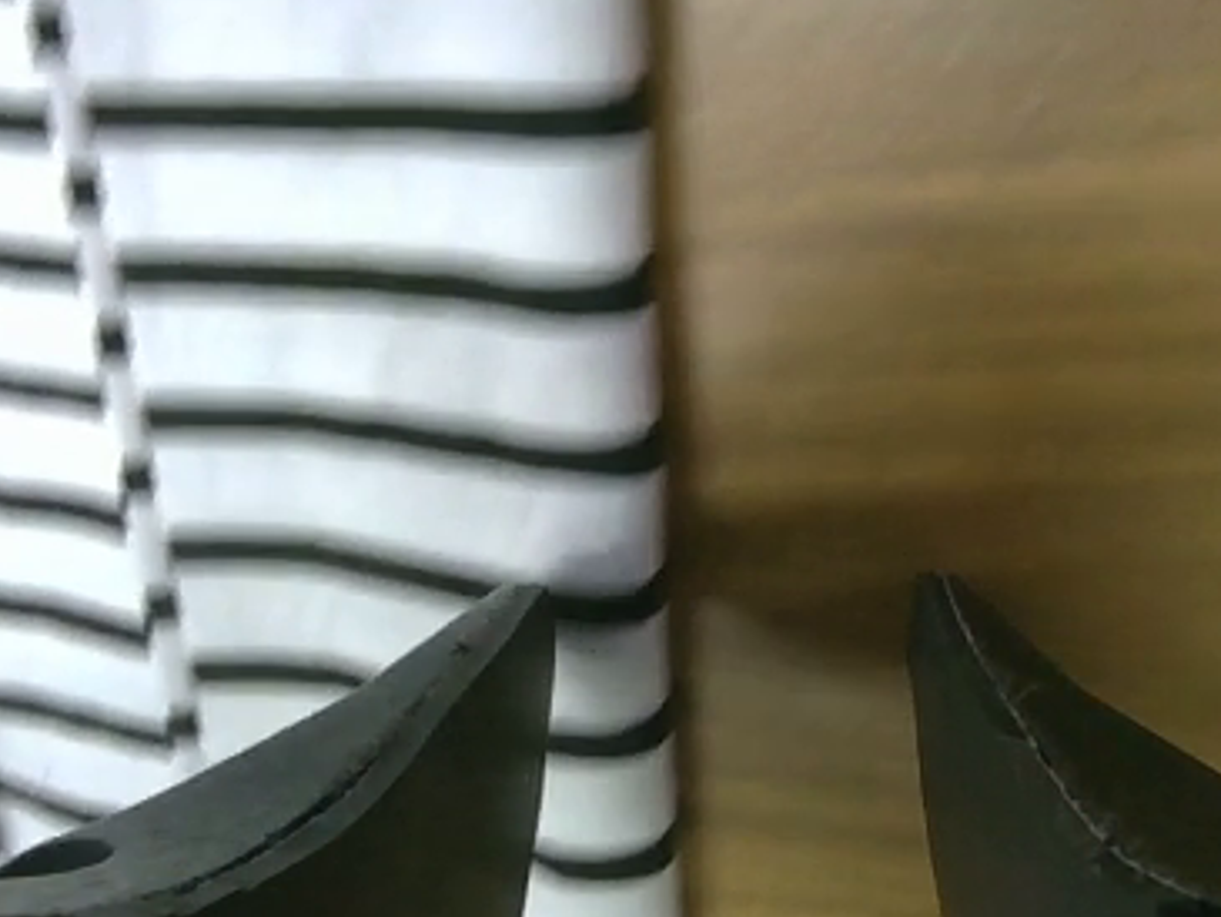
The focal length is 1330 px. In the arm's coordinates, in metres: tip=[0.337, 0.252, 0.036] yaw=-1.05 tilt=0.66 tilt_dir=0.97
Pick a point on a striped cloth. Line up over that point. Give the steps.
Striped cloth: at (178, 209)
Going straight down, the gripper lands at: (753, 590)
Offset right in the image ≈ -0.069 m
Offset up in the image ≈ 0.044 m
Image right, in the arm's axes = (cos(yaw), sin(yaw)) = (cos(-1.05), sin(-1.05)) = (0.498, -0.867)
Image up, in the arm's axes = (-sin(yaw), cos(yaw)) = (0.867, 0.498)
Move = offset right × image right + offset up × image up = -0.069 × (0.498, -0.867) + 0.044 × (0.867, 0.498) = (0.004, 0.082) m
Goal = tip + move = (0.337, 0.252) + (0.004, 0.082) = (0.341, 0.334) m
Length of the move = √(0.004² + 0.082²) = 0.082 m
Lined up before moving (within 0.02 m)? 0.082 ≥ 0.02, so no
